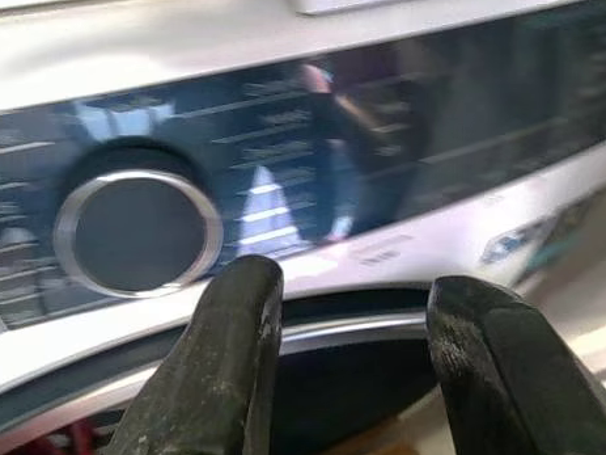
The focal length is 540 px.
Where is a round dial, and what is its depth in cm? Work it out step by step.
Location: (138, 231)
Edges: (55, 233), (221, 233)
Span in pixels = 221 − 55 = 166 px
Real span ≈ 5.5 cm
Depth = focal length × real span ÷ span in pixels = 540 × 5.5 ÷ 166 = 17.9 cm
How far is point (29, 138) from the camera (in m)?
0.16
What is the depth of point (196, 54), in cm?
16.3
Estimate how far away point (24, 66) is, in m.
0.14
